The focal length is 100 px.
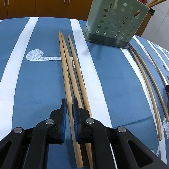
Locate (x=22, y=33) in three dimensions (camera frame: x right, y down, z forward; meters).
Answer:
(-0.148, -0.123, 0.192)

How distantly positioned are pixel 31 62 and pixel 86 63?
102 mm

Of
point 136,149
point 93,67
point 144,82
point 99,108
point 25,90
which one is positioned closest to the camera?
point 136,149

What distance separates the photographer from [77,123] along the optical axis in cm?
7.6

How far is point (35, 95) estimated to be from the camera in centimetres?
12.8

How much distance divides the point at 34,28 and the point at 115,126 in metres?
0.282

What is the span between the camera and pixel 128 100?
171mm

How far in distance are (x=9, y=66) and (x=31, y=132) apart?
0.132 metres

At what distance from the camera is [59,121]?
0.076 m

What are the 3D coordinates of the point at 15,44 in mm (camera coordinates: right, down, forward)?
(-145, -84, 167)

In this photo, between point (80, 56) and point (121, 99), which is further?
point (80, 56)

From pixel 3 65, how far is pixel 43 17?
0.735 feet

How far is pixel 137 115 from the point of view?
0.523 feet

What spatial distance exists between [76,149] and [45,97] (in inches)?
3.14

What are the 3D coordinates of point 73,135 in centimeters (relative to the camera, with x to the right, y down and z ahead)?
(-1.1, 6.2, 11.1)

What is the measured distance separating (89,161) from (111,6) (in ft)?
0.858

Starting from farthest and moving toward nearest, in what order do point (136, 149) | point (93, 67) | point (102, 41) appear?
point (102, 41) > point (93, 67) > point (136, 149)

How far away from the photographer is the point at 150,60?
0.981 ft

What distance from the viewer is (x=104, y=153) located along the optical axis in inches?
1.88

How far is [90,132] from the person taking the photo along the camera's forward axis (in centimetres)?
7.0

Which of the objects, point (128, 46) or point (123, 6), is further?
point (128, 46)

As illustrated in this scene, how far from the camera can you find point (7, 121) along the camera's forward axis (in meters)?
0.096

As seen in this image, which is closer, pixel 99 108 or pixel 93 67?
pixel 99 108
